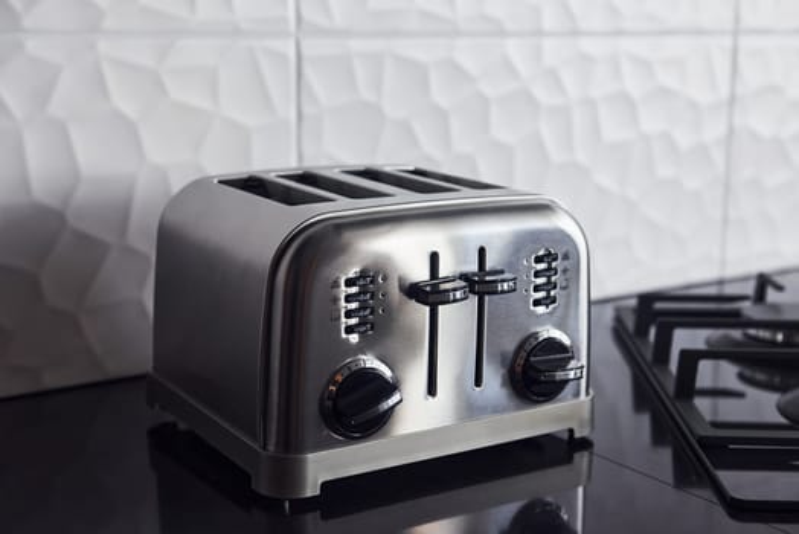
Question: Any idea how far the toaster at <366, 321> is from the toaster lever at <439, 292>? Measure in centimeters.
Answer: Roughly 5.5 centimetres

Question: What depth would a depth sensor at the camera report for the toaster lever at <439, 292>? Measure in centimeters.
Answer: Roughly 119.1 centimetres

Question: How long is the toaster lever at <439, 292> in reality? Measure in centimeters.
Answer: Roughly 4.0 centimetres

Question: Before I go further, how long is the toaster at <366, 321>? Measure in centimeters.
Answer: Roughly 30.4 centimetres

